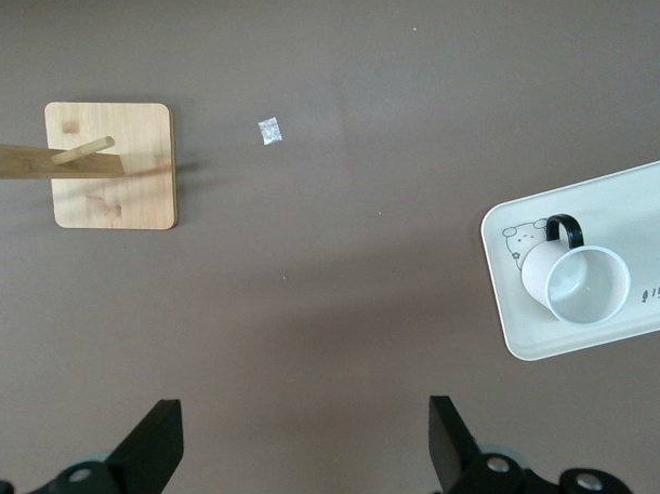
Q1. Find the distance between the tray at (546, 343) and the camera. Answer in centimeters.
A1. 55.7 cm

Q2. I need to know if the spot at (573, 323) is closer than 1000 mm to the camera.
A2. yes

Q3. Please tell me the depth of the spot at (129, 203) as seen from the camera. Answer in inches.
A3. 21.5 in

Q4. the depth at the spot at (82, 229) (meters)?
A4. 0.561 m

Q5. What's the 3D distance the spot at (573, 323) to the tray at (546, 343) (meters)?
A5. 0.074 m

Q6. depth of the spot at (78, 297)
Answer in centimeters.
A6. 57.6 cm

